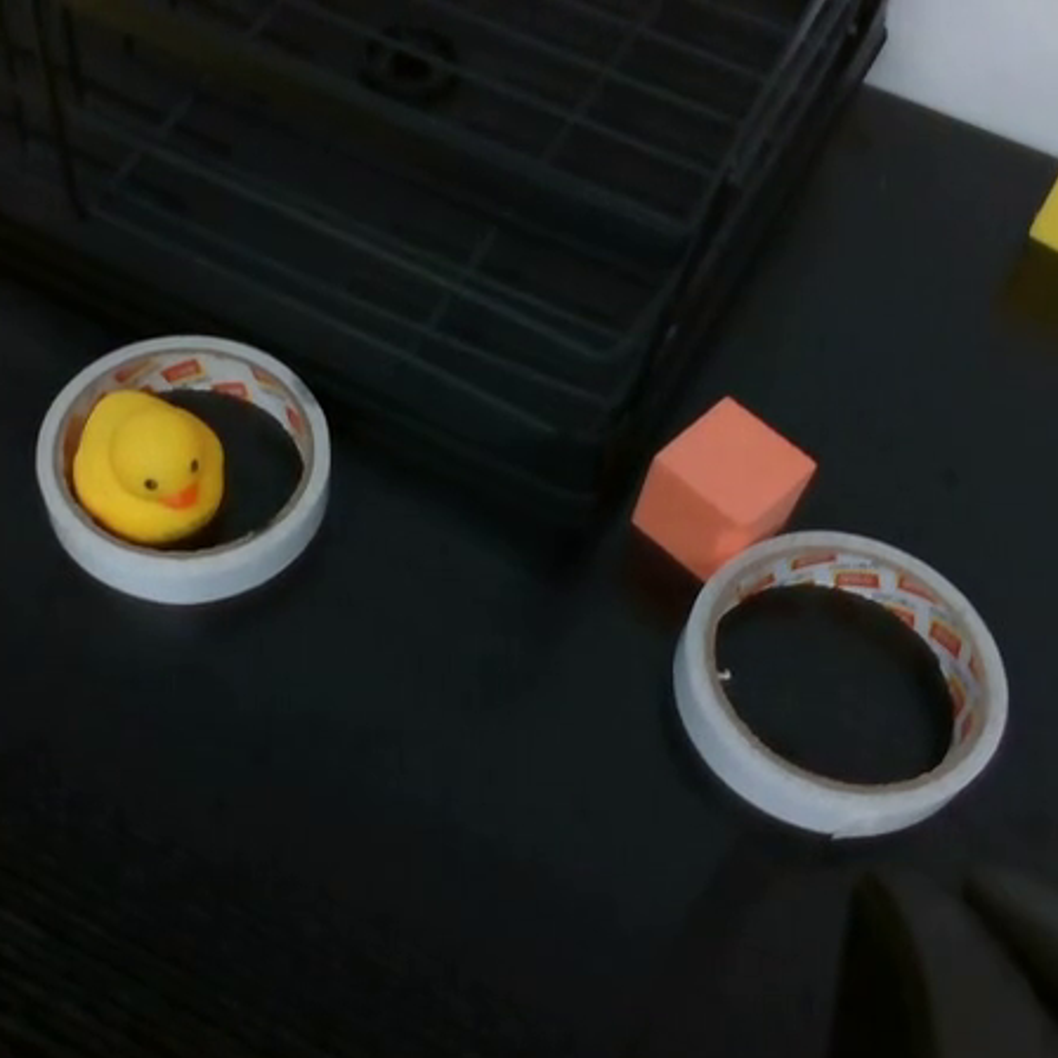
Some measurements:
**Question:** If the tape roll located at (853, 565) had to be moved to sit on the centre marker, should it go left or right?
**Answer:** left

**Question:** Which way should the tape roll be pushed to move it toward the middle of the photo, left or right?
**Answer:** left

